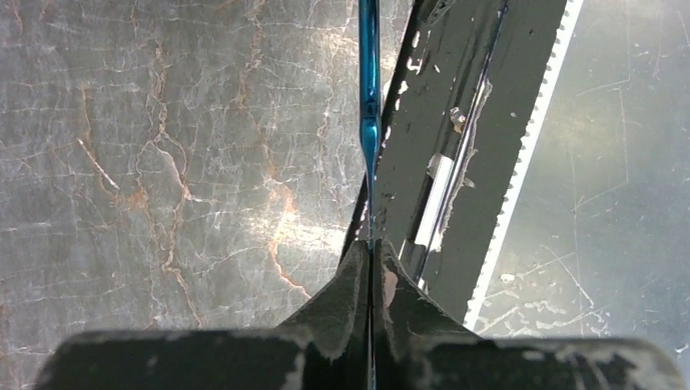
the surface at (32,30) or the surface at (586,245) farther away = The surface at (586,245).
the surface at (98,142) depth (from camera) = 10 inches.
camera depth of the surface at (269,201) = 11 inches.
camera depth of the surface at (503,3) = 12 inches.
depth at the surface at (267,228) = 12 inches.
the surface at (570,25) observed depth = 13 inches.
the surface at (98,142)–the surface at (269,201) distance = 4 inches.
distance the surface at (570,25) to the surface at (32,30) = 14 inches.
